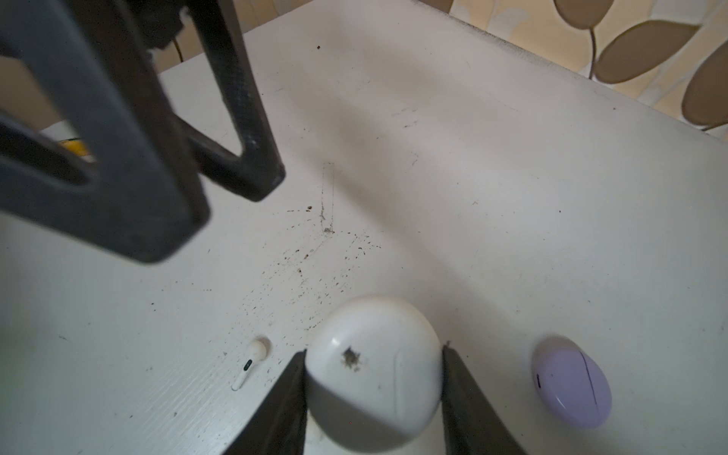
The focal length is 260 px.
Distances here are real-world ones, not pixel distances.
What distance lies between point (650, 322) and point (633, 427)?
0.288 feet

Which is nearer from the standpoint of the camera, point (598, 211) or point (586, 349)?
point (586, 349)

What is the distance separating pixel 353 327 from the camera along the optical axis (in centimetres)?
8.4

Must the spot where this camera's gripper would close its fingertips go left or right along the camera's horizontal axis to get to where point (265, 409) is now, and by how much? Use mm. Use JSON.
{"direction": "left", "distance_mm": 26}

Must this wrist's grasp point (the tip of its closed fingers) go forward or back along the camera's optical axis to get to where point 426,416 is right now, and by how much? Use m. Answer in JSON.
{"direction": "back", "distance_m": 0.026}

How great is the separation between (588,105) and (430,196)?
11.40 inches

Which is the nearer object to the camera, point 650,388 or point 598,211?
point 650,388

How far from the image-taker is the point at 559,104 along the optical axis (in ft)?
1.20

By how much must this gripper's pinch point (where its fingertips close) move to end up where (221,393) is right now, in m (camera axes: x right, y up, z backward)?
(-0.113, -0.070, -0.096)

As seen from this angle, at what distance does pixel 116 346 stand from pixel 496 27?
0.66 metres

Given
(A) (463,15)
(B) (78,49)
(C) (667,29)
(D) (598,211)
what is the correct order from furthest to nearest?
1. (A) (463,15)
2. (C) (667,29)
3. (D) (598,211)
4. (B) (78,49)

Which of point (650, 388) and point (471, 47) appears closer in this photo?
point (650, 388)

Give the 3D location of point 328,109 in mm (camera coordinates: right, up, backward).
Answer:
(-58, 138, -338)

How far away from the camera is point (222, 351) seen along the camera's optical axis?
20.3cm

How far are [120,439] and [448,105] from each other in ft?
1.44

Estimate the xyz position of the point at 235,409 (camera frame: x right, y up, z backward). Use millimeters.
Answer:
(-101, -129, -186)

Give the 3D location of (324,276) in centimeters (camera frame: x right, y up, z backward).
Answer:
(-4.4, -4.8, -23.4)

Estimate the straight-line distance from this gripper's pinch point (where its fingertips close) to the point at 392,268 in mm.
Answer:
148

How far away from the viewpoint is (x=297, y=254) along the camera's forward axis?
24.3 cm

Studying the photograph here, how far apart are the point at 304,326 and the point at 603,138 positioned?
0.42m

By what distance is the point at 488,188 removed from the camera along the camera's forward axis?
0.950ft

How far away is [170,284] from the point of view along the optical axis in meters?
0.23

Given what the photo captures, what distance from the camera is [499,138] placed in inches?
12.89

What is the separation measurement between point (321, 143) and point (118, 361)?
258 mm

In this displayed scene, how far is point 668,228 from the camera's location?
0.28 metres

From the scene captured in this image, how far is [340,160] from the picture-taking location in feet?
0.98

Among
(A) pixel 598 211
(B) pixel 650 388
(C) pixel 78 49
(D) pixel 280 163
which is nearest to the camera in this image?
(C) pixel 78 49
